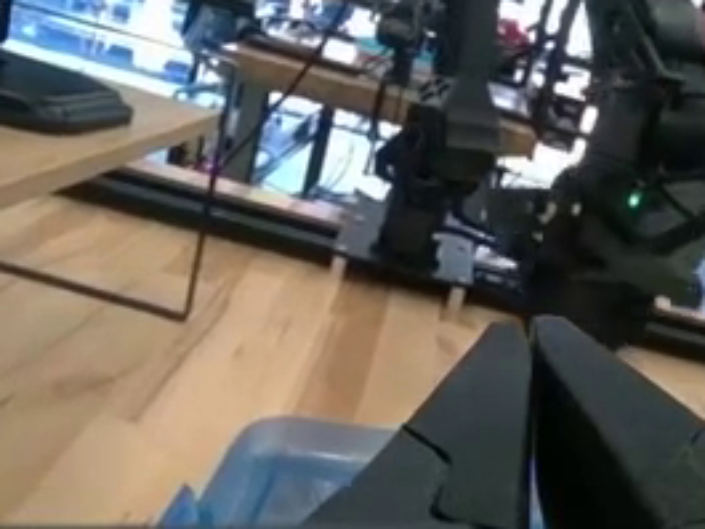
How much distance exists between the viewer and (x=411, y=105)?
74.6 cm

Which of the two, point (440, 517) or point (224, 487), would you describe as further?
point (224, 487)

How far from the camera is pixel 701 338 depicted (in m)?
0.779

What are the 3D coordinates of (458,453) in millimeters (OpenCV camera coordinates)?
(9, 15, 70)

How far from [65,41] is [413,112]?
330.6cm

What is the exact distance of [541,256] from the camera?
58.3cm

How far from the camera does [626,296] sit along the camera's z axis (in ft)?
1.790

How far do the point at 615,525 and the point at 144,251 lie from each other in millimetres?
682

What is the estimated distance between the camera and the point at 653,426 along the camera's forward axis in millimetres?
73

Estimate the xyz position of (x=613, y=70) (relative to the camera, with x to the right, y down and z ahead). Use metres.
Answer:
(0.174, -0.129, 0.553)

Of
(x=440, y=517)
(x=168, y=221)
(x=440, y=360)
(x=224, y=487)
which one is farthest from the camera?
(x=168, y=221)

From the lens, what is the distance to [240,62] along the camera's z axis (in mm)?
1908

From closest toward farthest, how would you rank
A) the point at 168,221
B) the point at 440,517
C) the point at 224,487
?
1. the point at 440,517
2. the point at 224,487
3. the point at 168,221

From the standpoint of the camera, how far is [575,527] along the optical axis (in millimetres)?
82

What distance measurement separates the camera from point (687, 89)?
51.6 centimetres

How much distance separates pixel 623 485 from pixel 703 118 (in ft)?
1.621

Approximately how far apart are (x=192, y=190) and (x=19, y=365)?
1.139 feet

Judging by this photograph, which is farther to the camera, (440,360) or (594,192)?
(440,360)

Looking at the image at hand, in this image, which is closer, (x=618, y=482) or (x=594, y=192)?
(x=618, y=482)

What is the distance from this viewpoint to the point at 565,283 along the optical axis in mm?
566

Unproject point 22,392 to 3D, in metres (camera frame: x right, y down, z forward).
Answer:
(-0.176, 0.068, 0.492)

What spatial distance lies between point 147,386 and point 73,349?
0.189 ft

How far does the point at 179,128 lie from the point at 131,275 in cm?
20.1
